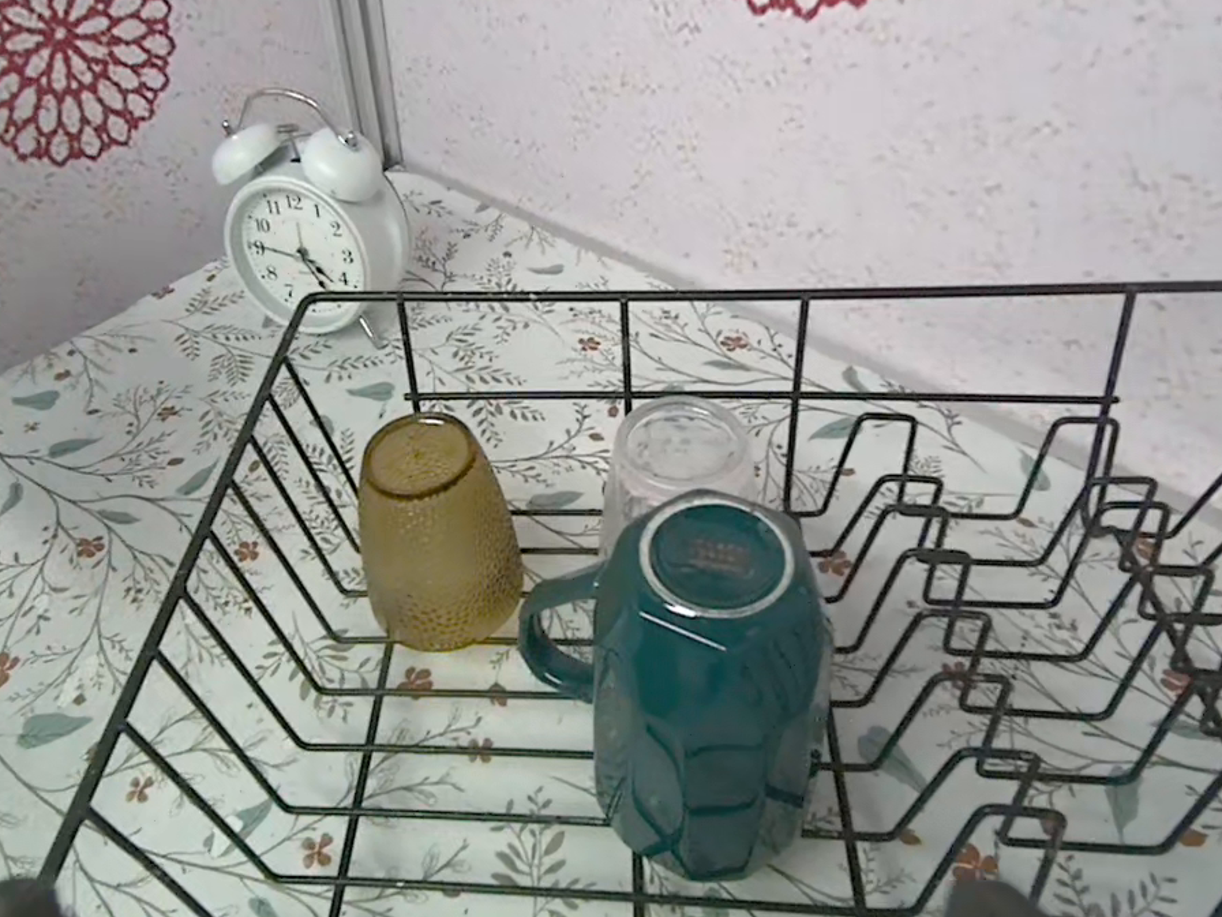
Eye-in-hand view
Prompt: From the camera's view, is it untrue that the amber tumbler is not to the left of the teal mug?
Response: yes

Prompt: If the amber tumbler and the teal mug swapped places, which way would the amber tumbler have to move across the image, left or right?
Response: right

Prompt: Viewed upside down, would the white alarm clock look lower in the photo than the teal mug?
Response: yes

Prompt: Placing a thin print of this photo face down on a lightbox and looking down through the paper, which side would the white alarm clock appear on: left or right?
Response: right

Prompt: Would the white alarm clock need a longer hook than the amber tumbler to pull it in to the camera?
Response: yes

